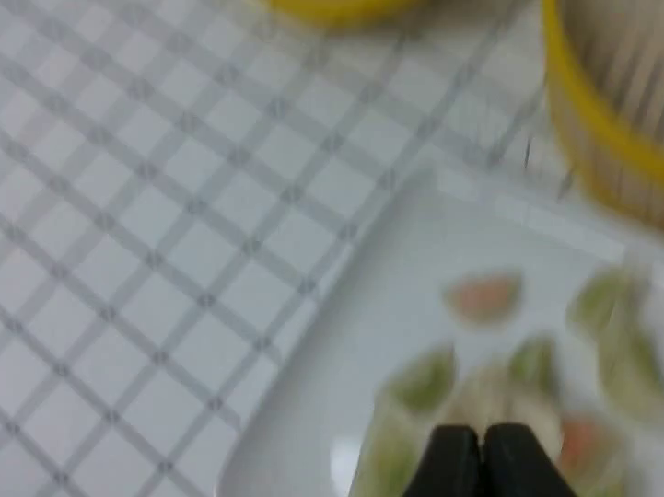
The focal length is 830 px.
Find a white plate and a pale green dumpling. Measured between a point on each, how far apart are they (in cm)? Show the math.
White plate: pixel (463, 225), depth ≈ 49.7 cm
Pale green dumpling: pixel (418, 387), depth ≈ 45.5 cm
Difference in the image plane ≈ 9.5 cm
Depth difference = 49.7 - 45.5 = 4.2 cm
Total distance = √(difference in the image plane² + depth difference²) = √(9.5² + 4.2²) = 10.4 cm
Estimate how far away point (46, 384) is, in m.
0.520
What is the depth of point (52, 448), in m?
0.497
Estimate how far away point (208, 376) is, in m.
0.503
